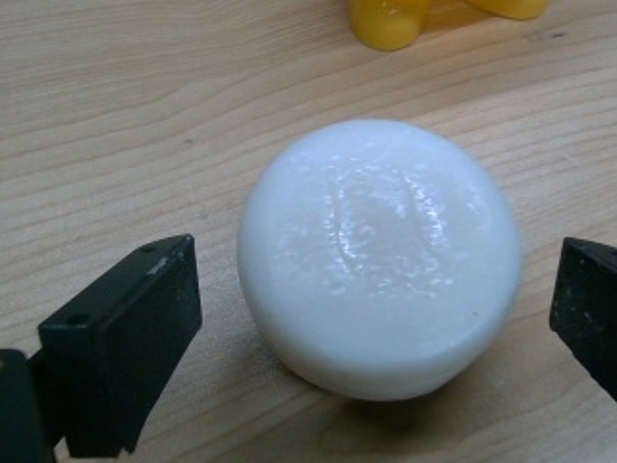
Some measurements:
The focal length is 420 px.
breadth of the smooth white ball = 63 millimeters
sensor-to-smooth white ball distance = 90 millimeters
